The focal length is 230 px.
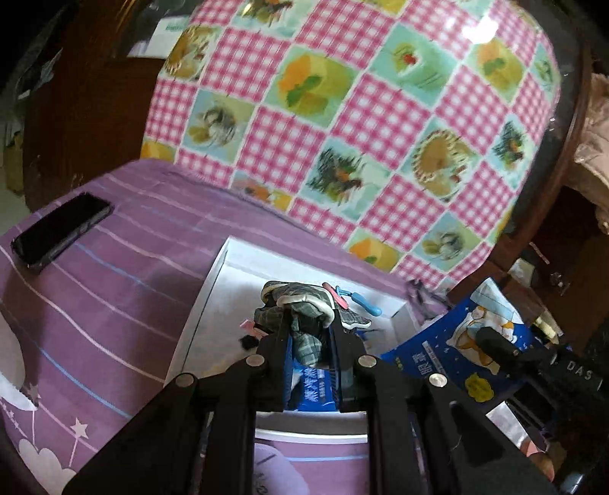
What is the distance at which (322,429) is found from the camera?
163 mm

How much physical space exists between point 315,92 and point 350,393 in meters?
0.375

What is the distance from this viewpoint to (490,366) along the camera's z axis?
11.9 centimetres

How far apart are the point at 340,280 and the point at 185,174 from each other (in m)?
0.338

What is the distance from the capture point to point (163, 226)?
0.271 meters

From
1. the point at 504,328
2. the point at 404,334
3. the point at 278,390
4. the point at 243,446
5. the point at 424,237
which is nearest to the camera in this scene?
the point at 243,446

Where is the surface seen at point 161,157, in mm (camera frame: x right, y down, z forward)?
(-298, -197, 368)

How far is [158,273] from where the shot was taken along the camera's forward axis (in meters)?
0.214

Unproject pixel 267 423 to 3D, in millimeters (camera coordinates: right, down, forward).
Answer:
(-35, 136, 151)

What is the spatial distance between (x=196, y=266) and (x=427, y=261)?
1.413ft

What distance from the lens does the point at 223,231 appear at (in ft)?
1.065

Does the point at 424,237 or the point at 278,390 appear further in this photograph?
the point at 424,237

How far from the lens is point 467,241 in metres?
0.399

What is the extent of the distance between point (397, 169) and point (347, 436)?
368mm

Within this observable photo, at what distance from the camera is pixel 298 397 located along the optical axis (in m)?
0.170

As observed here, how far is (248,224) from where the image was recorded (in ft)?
1.203

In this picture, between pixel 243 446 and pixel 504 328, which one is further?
pixel 504 328

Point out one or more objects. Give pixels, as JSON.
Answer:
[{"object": "purple striped bedsheet", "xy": [95, 267]}, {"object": "white box", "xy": [213, 289]}]
